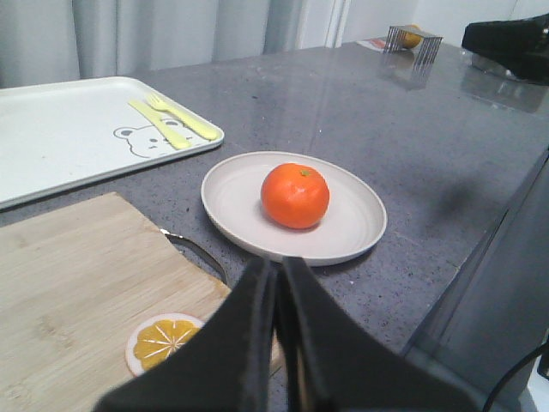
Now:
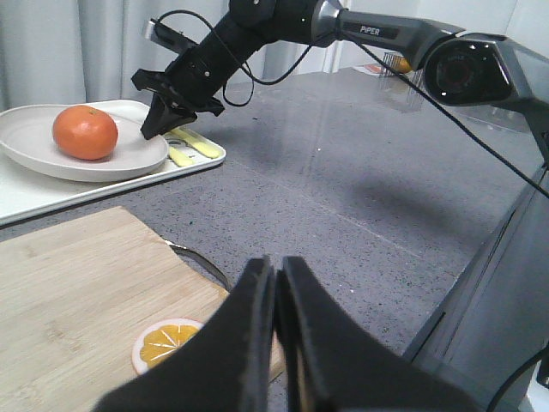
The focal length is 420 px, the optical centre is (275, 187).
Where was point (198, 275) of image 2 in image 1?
[194, 267]
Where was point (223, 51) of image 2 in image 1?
moved
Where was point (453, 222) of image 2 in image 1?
[456, 209]
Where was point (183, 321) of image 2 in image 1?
[178, 316]
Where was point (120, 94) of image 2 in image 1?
[115, 70]
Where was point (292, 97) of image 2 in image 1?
[294, 74]
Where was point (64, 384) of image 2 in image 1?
[56, 382]
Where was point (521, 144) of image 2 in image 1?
[527, 125]
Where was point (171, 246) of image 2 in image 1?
[166, 235]
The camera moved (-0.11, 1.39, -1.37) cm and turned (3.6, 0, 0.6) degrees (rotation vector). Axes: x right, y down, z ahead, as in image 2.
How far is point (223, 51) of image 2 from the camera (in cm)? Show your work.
Same point in image 1: it moved, so can't triangulate
Estimated depth: about 52.3 cm
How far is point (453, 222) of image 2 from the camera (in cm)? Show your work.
Same point in image 1: (456, 209)
Lens distortion: small
Without the rotation = (456, 209) rotated by (-3.6, 0, -0.6) degrees = (457, 234)
Disparity in y = 234 - 222 = 12 px
Pixels from centre = 234 - 187 = 47 px
Depth = (focal length * move down - pixels from centre * move ahead) / disparity = (420 * 1.39 - 47 * (-1.37)) / 12 = (583.8 - (-64.39)) / 12 = 648.19 / 12 = 54.0 cm
